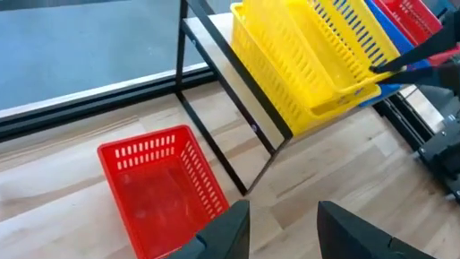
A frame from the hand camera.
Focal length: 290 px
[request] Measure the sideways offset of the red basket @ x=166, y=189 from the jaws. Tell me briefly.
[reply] Probably 141mm left.
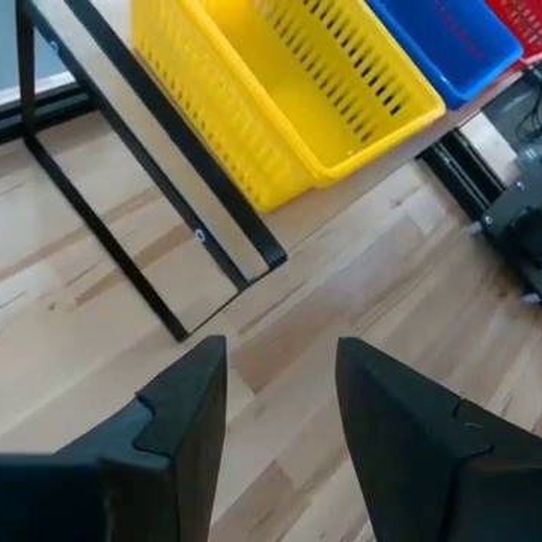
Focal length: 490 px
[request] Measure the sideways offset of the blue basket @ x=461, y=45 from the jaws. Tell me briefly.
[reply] Probably 158mm right.
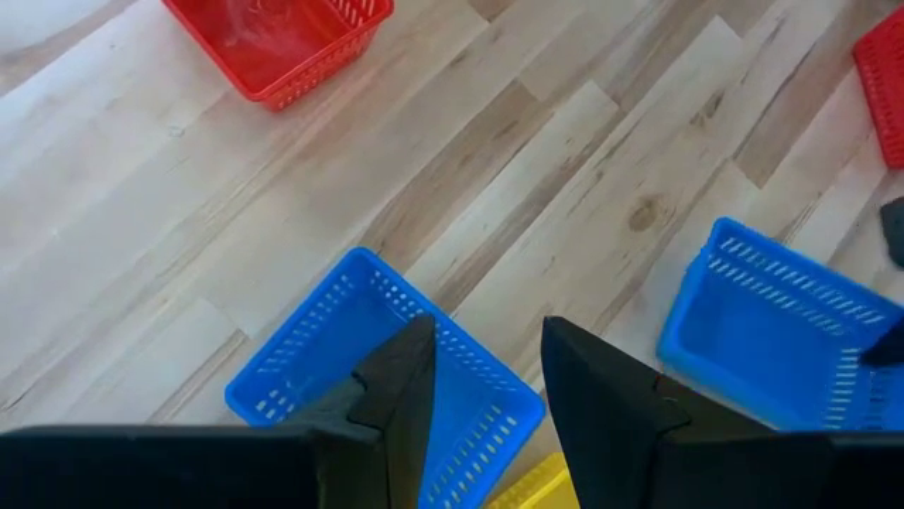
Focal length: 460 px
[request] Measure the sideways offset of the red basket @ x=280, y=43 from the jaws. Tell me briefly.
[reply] Probably 139mm left.
